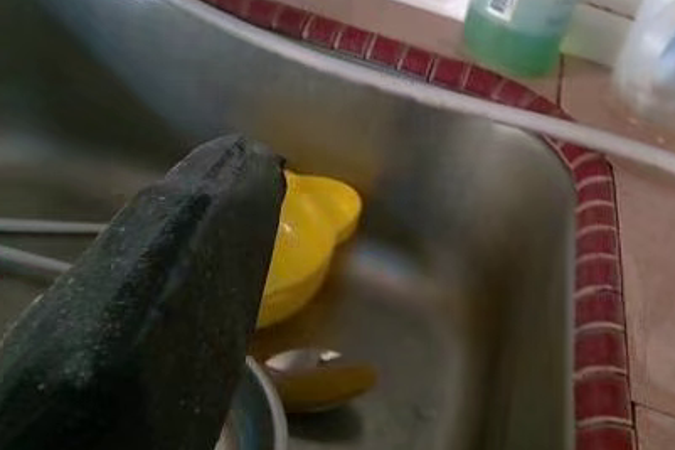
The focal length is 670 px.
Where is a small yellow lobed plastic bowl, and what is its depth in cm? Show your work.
Pixel: (320, 211)
Opposite edges: (301, 310), (326, 177)
Apparent size = √((326 - 301)² + (310 - 177)²) = 135 px
Physical size ≈ 8.3 cm
Distance from the camera = focal length × physical size / apparent size = 670 × 8.3 / 135 = 41.2 cm
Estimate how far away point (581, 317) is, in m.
0.255
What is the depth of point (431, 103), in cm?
36.8
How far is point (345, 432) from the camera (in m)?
0.354
